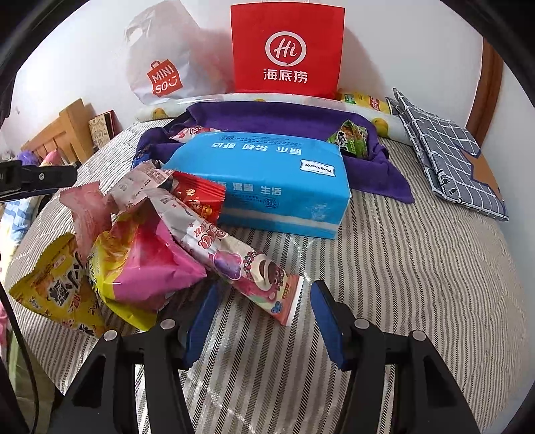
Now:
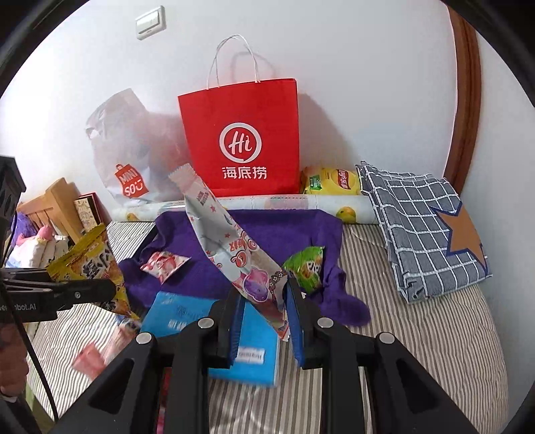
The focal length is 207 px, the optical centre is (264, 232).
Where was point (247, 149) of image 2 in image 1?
[292, 54]
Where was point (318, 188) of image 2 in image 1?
[353, 102]
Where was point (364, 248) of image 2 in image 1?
[397, 154]
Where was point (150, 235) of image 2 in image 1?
[182, 117]
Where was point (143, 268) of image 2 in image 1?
[172, 137]
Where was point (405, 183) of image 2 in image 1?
[431, 118]
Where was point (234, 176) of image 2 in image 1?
[274, 78]
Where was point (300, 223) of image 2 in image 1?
[337, 121]
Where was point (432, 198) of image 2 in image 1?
[455, 137]
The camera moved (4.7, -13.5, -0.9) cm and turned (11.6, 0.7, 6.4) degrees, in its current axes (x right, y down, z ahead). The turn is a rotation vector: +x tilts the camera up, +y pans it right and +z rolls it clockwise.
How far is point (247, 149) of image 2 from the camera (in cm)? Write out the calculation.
Match in image 1: (292, 54)
Lens distortion: too large to triangulate
Depth by eye ≈ 37.2 cm
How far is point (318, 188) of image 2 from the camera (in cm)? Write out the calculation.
Match in image 1: (353, 102)
Lens distortion: too large to triangulate
Depth by eye ≈ 42.9 cm
